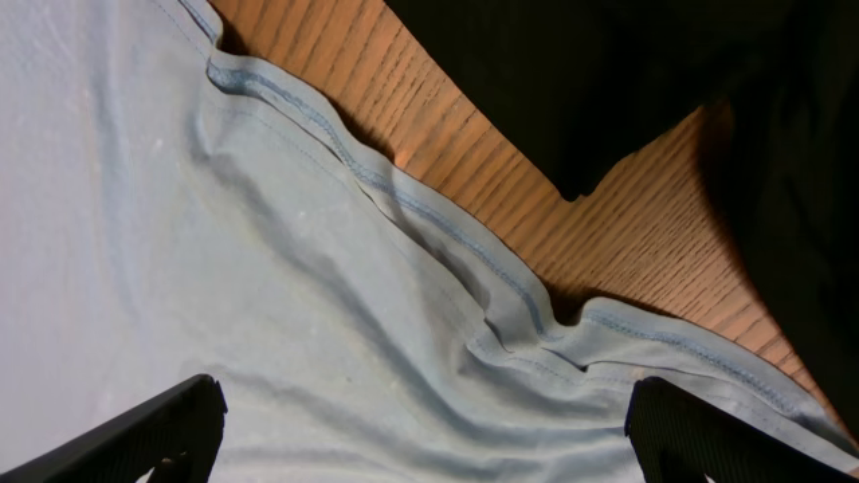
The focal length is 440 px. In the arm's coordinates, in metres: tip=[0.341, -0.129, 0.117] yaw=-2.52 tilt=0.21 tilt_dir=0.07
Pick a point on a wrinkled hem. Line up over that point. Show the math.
Wrinkled hem: pixel (401, 201)
Where the gripper would land: (471, 233)
Gap right in the picture ≈ -0.034 m
Gap up in the picture ≈ 0.014 m
Picture right, in the arm's axes = (cos(yaw), sin(yaw)) = (cos(-2.52), sin(-2.52)) = (-0.813, -0.582)
Picture up, in the arm's axes = (-sin(yaw), cos(yaw)) = (0.582, -0.813)
Move = gap right × picture right + gap up × picture up = -0.034 × (-0.813, -0.582) + 0.014 × (0.582, -0.813) = (0.036, 0.008) m
New position = tip + move = (0.341, -0.129) + (0.036, 0.008) = (0.377, -0.121) m
Length of the move = √(0.036² + 0.008²) = 0.037 m
Lined up to begin with (within 0.02 m)? 0.037 ≥ 0.02, so no
